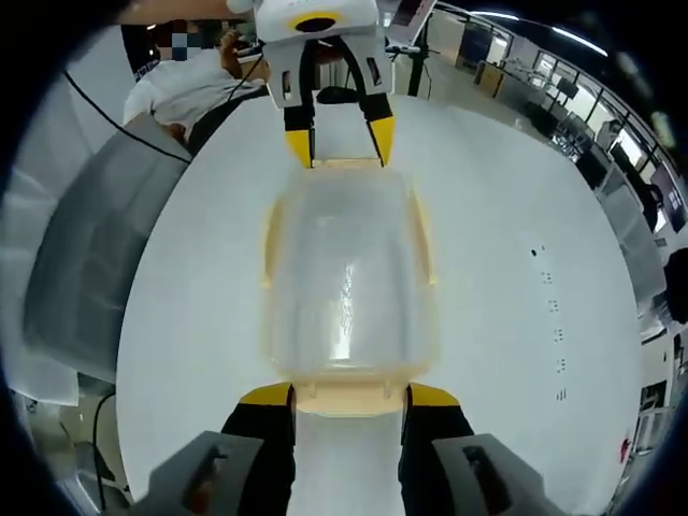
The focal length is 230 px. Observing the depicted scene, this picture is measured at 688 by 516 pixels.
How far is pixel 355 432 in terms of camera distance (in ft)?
0.548

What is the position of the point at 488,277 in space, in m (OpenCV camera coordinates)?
(0.172, 0.004, 0.232)

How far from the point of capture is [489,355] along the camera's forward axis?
195 millimetres

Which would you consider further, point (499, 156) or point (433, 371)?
point (499, 156)

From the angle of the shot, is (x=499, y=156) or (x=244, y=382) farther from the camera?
(x=499, y=156)

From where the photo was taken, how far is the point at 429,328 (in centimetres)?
20.8

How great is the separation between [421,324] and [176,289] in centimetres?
28.0

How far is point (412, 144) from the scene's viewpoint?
0.336 m

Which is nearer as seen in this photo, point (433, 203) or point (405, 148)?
point (433, 203)

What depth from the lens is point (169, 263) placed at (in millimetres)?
235

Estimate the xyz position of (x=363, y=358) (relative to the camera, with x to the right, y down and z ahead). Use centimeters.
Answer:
(1.6, 6.7, 17.2)

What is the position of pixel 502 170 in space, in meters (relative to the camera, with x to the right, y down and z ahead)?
(0.308, -0.204, 0.328)

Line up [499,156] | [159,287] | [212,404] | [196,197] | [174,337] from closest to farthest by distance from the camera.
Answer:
[212,404] < [174,337] < [159,287] < [196,197] < [499,156]

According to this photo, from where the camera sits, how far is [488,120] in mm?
435

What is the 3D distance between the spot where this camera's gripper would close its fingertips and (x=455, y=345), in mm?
125

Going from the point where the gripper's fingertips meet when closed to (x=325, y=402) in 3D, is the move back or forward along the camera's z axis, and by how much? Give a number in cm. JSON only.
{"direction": "back", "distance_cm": 1.9}

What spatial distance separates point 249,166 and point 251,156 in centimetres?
2.9

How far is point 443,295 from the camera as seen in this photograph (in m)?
0.223

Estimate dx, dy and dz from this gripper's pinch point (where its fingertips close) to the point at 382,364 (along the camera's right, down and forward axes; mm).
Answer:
(19, 17, 43)

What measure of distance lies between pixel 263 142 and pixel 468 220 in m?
0.358

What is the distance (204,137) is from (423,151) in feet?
2.466

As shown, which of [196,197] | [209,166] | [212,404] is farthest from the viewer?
[209,166]

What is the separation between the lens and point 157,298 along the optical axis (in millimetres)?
214

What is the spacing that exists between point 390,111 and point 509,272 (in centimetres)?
23.4

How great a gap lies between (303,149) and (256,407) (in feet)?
0.630

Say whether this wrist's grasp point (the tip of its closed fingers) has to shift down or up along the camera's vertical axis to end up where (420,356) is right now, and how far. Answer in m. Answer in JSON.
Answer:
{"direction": "down", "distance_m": 0.022}

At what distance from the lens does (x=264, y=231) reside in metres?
0.253
